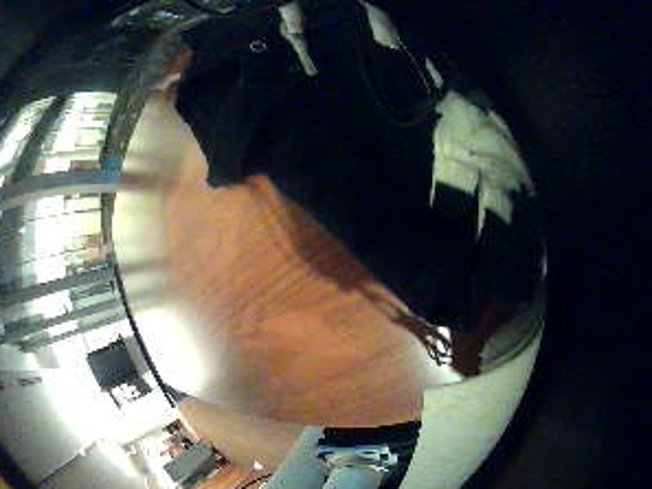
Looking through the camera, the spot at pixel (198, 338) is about 13 centimeters away.
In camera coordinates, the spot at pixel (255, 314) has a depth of 11 centimeters.
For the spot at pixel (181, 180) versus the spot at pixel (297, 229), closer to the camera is the spot at pixel (297, 229).
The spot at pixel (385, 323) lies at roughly 9 centimeters from the camera.
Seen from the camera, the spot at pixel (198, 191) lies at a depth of 12 centimeters.
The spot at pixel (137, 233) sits 17 centimeters from the camera.
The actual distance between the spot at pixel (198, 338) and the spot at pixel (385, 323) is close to 20 centimeters.
